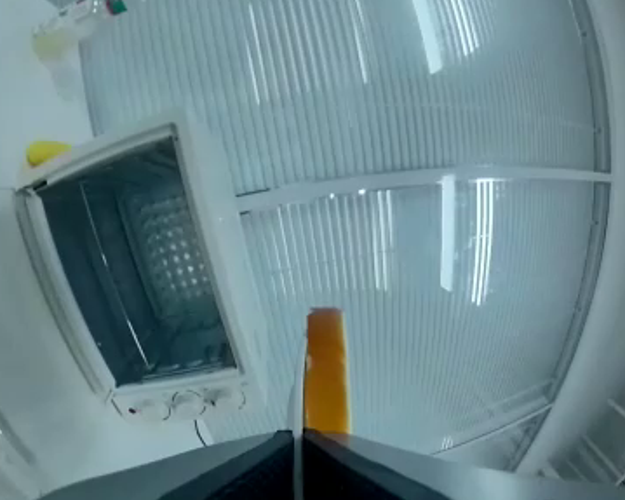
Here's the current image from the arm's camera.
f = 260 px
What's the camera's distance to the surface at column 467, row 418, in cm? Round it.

Close to 84 centimetres.

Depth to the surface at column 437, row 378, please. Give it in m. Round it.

Somewhere near 0.76 metres.

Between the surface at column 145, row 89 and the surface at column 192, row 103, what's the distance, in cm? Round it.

Best guess: 11 centimetres.

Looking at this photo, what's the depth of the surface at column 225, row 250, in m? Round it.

I'd estimate 0.30 metres.

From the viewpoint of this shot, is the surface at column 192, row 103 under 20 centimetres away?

Nope.

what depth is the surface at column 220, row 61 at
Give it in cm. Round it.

Roughly 48 centimetres from the viewpoint.

